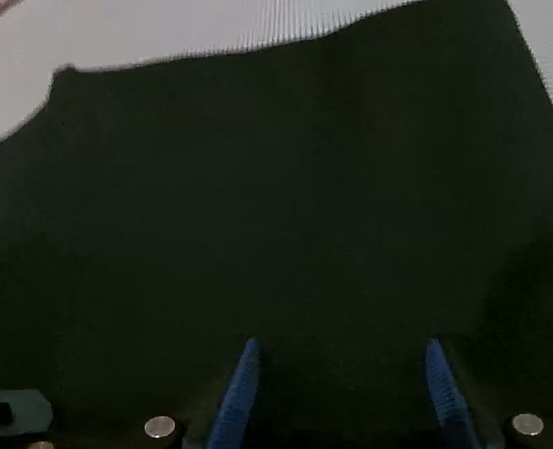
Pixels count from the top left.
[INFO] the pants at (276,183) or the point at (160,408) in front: The point at (160,408)
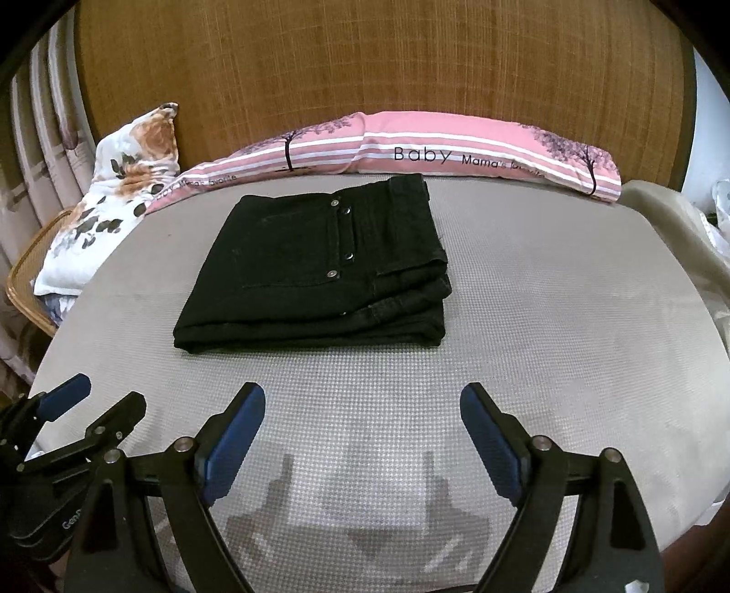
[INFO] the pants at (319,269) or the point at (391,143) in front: The pants at (319,269)
